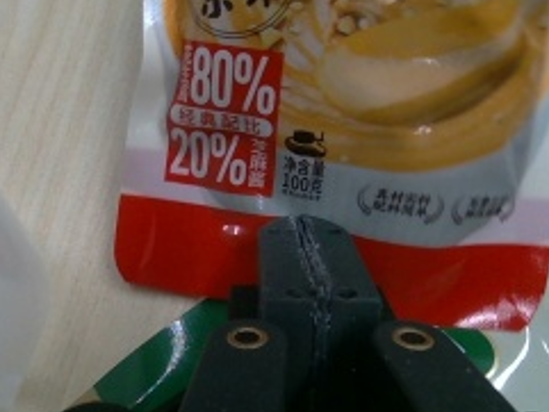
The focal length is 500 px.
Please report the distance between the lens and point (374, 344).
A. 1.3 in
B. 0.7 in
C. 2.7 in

C

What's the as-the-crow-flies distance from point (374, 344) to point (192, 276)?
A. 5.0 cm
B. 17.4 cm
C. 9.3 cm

A

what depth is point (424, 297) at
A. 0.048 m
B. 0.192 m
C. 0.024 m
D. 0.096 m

D

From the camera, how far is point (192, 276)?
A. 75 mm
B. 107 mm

B

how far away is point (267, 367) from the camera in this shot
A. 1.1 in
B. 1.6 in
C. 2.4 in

C

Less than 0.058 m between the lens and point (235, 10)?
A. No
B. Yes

A

